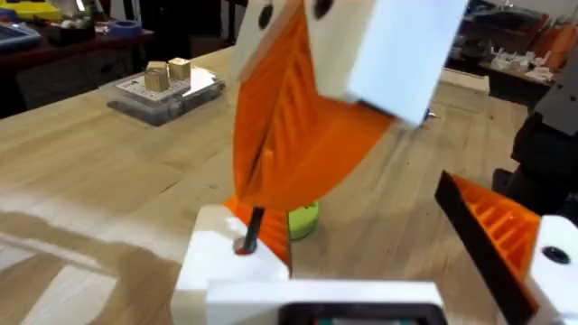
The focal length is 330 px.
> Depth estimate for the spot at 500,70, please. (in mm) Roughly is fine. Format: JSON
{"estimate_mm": 1494}
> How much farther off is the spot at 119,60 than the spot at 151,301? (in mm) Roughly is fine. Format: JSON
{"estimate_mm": 2356}
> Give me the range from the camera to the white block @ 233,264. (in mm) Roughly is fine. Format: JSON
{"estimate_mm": 103}
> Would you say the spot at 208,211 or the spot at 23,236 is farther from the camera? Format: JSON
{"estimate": "spot at 23,236"}
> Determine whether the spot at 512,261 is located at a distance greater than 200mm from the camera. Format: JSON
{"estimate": false}
